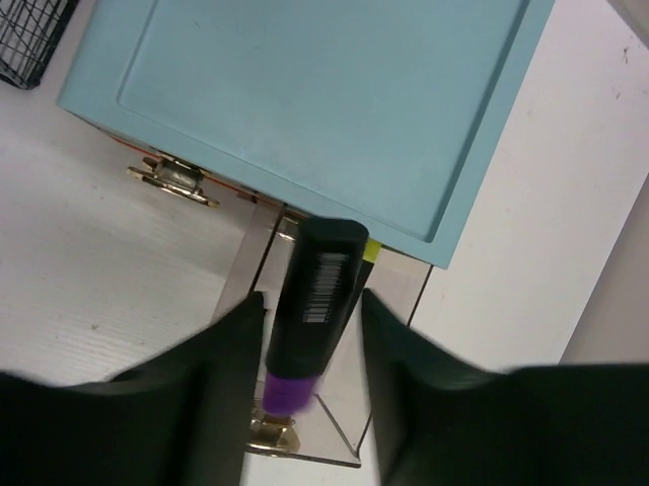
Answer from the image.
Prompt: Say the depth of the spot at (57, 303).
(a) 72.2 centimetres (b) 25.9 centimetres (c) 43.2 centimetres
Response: (b) 25.9 centimetres

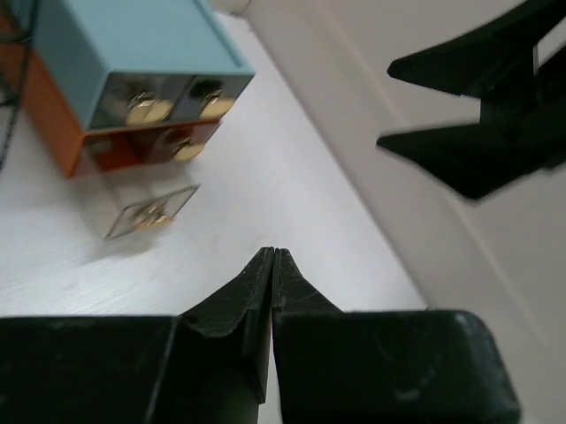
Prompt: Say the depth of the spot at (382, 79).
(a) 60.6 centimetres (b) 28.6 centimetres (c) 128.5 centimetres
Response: (a) 60.6 centimetres

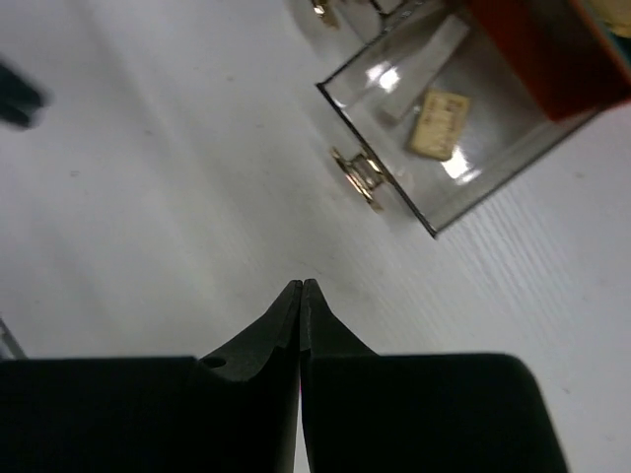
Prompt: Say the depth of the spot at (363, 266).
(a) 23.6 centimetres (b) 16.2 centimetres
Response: (a) 23.6 centimetres

